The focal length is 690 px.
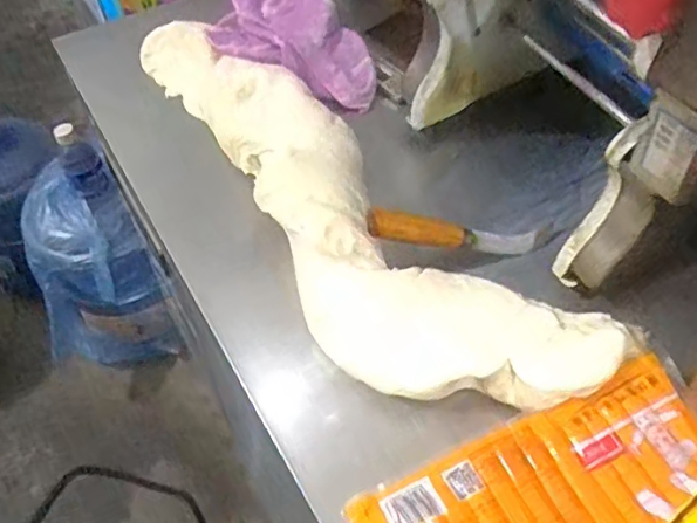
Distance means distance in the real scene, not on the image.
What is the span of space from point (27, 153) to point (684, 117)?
1.164 meters

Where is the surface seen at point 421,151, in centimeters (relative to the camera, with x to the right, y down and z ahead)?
(7.8, -11.8, 73.8)

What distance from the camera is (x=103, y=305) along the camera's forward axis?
129.7 centimetres

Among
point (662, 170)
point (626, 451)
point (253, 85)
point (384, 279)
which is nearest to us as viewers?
point (662, 170)

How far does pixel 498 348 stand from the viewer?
0.531 m

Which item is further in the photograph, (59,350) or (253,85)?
(59,350)

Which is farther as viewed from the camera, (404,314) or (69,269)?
(69,269)

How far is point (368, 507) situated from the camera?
46.8 cm

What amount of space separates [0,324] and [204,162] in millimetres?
720

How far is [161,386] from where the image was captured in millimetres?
1450

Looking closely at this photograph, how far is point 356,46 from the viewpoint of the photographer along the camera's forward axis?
80.0cm

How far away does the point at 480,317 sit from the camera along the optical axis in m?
0.545

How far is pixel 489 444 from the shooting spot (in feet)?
1.639

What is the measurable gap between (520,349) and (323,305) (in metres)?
0.157

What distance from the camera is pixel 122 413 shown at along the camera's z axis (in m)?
1.465

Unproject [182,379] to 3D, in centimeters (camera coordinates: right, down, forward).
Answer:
(-34.7, 24.7, 144.2)

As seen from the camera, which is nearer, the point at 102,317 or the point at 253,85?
the point at 253,85

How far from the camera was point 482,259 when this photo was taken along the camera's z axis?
635mm

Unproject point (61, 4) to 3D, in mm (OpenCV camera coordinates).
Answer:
(-837, -752, 2016)

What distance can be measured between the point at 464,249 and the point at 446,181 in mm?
112

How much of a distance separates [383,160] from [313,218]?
19.0 centimetres

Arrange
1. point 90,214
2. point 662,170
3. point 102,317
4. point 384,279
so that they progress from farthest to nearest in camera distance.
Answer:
point 102,317 → point 90,214 → point 384,279 → point 662,170

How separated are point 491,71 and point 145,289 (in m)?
0.810
